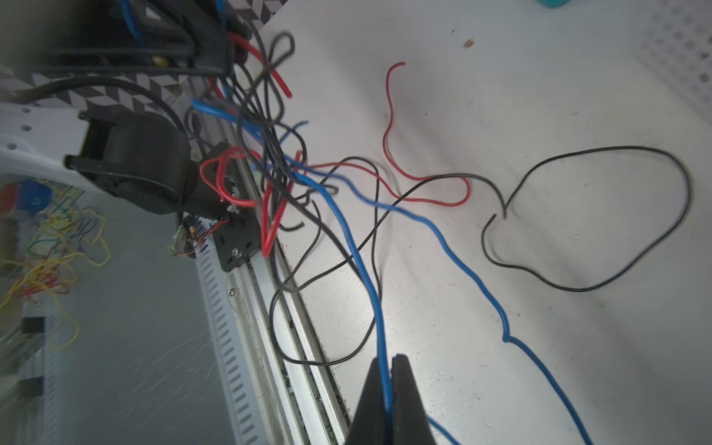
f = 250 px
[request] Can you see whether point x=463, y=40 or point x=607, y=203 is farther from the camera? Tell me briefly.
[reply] As for point x=463, y=40 and point x=607, y=203, the farther away is point x=463, y=40.
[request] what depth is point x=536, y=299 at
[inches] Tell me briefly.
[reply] Point x=536, y=299 appears at a camera distance of 8.3 inches.
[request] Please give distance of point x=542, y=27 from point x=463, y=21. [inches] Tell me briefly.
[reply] distance from point x=542, y=27 to point x=463, y=21 is roughly 3.8 inches
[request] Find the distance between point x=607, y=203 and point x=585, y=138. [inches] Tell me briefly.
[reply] Point x=585, y=138 lies at a distance from point x=607, y=203 of about 2.5 inches.
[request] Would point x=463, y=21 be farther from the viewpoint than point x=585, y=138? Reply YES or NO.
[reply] YES
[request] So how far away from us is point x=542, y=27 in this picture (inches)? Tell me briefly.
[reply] Relative to the camera, point x=542, y=27 sits at a depth of 11.2 inches.
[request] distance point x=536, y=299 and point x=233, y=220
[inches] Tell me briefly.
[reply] The distance separating point x=536, y=299 and point x=233, y=220 is roughly 14.7 inches.
